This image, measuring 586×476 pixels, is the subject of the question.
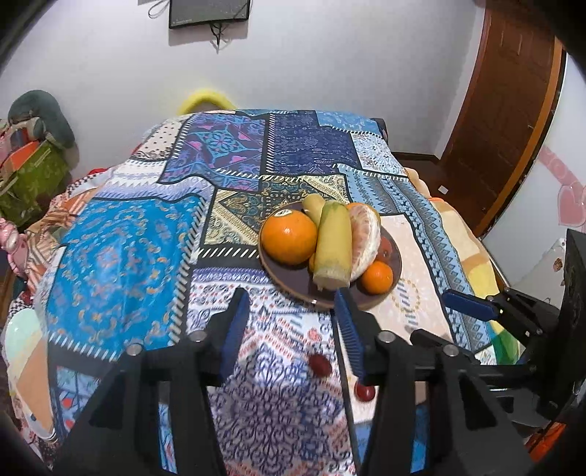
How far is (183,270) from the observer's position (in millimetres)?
248

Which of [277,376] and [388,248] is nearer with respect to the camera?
[277,376]

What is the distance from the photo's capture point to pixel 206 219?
12.19 inches

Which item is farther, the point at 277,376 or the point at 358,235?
the point at 358,235

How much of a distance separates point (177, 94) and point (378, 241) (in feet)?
4.124

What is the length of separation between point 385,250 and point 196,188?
0.930 ft

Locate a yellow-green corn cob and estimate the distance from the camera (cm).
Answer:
[333, 245], 21.9 cm

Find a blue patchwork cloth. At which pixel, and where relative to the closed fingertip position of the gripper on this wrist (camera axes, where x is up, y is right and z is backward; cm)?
[128,249], offset (1.8, -20.7, -9.6)

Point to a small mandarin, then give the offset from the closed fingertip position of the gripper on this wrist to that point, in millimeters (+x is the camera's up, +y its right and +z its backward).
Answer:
(375, 278), offset (-11, 89, -102)

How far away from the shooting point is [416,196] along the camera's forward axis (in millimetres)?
412

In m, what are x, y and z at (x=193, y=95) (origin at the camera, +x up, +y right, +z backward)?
(0.769, -0.547, -0.962)

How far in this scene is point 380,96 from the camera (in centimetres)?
128.7

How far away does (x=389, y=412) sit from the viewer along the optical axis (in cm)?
4.2

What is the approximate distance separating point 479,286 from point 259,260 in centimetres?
36.8

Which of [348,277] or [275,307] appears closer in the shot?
[348,277]

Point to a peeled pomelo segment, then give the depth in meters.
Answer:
(366,238), 0.239 meters

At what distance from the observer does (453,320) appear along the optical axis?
243mm

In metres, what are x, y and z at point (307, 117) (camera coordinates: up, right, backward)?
(0.318, 0.036, -0.544)

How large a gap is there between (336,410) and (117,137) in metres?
1.516

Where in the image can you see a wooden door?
(505,109)

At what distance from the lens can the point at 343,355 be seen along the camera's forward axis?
0.690 ft

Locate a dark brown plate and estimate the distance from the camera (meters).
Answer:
[293,282], 0.250 meters

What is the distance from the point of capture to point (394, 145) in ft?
5.519
